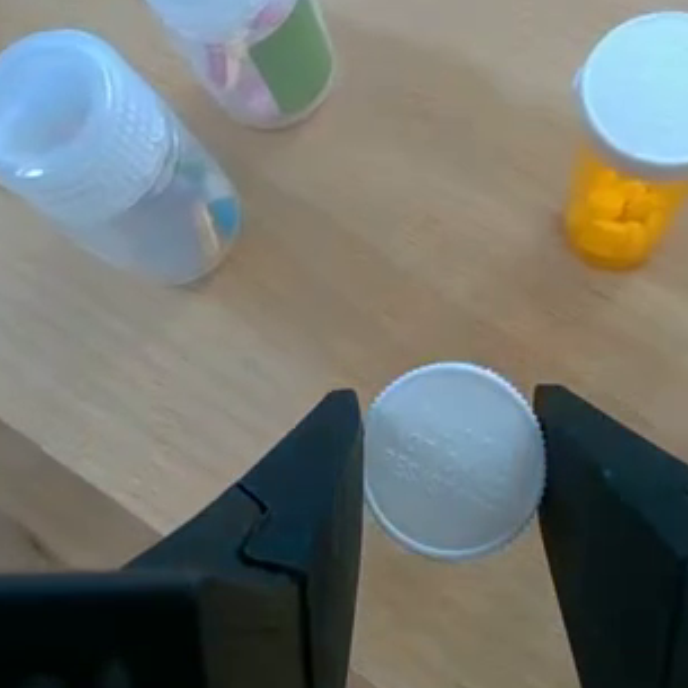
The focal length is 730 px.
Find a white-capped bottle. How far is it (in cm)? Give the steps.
Location: (452, 461)
Endpoints: (454, 362), (454, 560)
Apparent span = 560 - 362 = 198 px
Physical span: about 2.5 cm
Distance from the camera = focal length * physical span / apparent span = 730 * 2.5 / 198 = 9.2 cm
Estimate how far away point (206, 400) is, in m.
0.173
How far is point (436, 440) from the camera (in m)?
0.095
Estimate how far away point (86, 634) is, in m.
0.036
